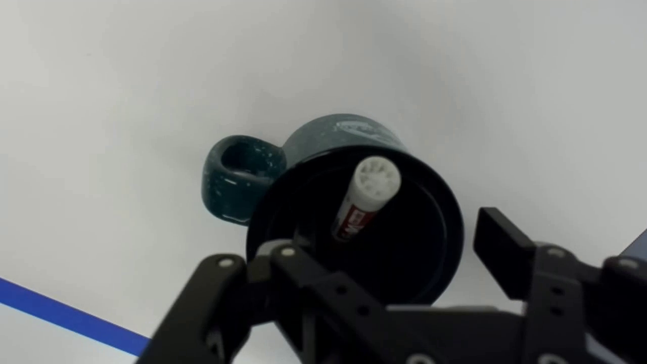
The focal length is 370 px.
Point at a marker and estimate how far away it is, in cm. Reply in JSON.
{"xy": [376, 180], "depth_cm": 14.6}
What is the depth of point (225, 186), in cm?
17.3
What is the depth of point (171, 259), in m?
0.276
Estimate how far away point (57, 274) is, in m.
0.277
